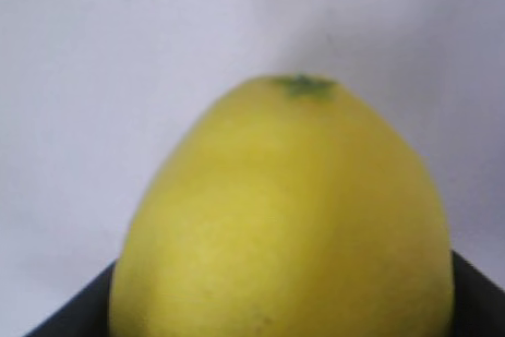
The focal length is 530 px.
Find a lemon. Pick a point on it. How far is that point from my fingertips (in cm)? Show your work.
Where the fingertips would meet: pixel (287, 298), depth ≈ 12.1 cm
Lemon: pixel (281, 309), depth ≈ 7.5 cm
Forward = object depth − fingertip depth = 7.5 − 12.1 = -4.6 cm
Right of the fingertips ≈ 0.0 cm
Down from the fingertips ≈ -0.8 cm
Total distance = √(forward² + right² + down²) = √((-4.6)² + 0.0² + (-0.8)²) = 4.7 cm
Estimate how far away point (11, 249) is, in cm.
18.1
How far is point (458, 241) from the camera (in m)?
0.17
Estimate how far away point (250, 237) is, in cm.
7.5
